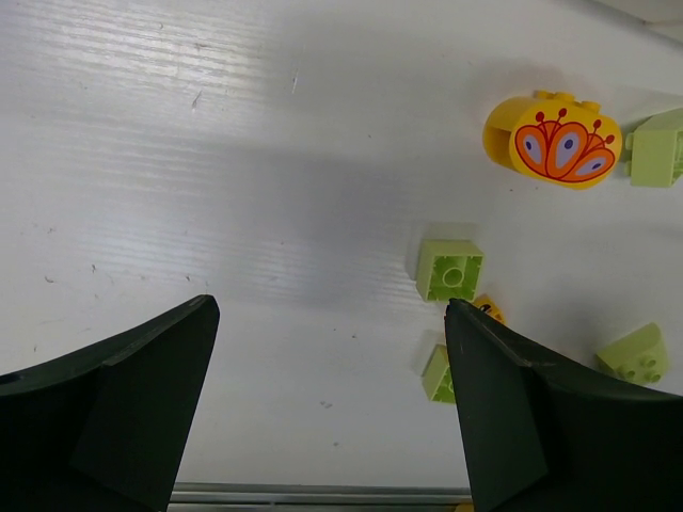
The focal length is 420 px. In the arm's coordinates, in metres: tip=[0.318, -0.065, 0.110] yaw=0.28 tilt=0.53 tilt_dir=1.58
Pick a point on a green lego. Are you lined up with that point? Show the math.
Green lego: at (449, 267)
Spot straight below the gripper: (306, 226)
Error right in the image ≈ 0.080 m
Error up in the image ≈ -0.022 m
Image right, in the arm's axes = (cos(yaw), sin(yaw)) = (cos(0.28), sin(0.28)) = (0.961, 0.276)
Image up, in the arm's axes = (-sin(yaw), cos(yaw)) = (-0.276, 0.961)
Move = error right * image right + error up * image up = 0.080 * (0.961, 0.276) + (-0.022) * (-0.276, 0.961) = (0.083, 0.001) m
Goal = tip + move = (0.318, -0.065) + (0.083, 0.001) = (0.401, -0.064) m
Length of the move = sqrt(0.083^2 + 0.001^2) = 0.083 m
Lined up (within 0.02 m)? 0.083 >= 0.02, so no
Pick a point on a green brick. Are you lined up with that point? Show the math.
Green brick: at (438, 381)
Spot straight below the gripper: (306, 226)
Error right in the image ≈ 0.082 m
Error up in the image ≈ -0.105 m
Image right, in the arm's axes = (cos(yaw), sin(yaw)) = (cos(0.28), sin(0.28)) = (0.961, 0.276)
Image up, in the arm's axes = (-sin(yaw), cos(yaw)) = (-0.276, 0.961)
Move = error right * image right + error up * image up = 0.082 * (0.961, 0.276) + (-0.105) * (-0.276, 0.961) = (0.108, -0.078) m
Goal = tip + move = (0.318, -0.065) + (0.108, -0.078) = (0.426, -0.143) m
Length of the move = sqrt(0.108^2 + (-0.078)^2) = 0.133 m
Lined up (within 0.02 m)? 0.133 >= 0.02, so no
